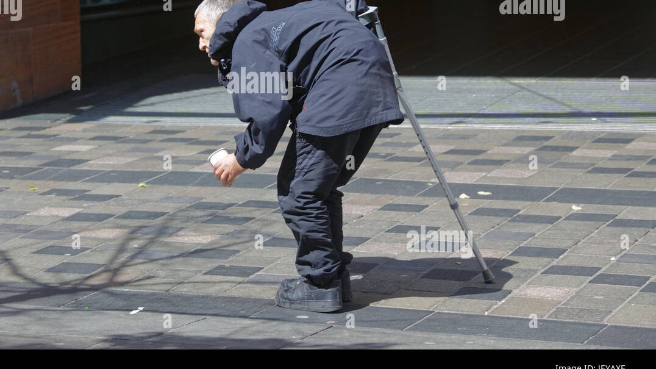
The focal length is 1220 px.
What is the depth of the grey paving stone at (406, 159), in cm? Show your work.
Endpoints: (387, 158), (425, 160)
True size ~ 25.7 cm
Size in the image = sqrt((425 - 387)**2 + (160 - 158)**2) = 38 px
Depth = focal length * true size / size in the image = 1220 * 25.7 / 38 = 825.1 cm
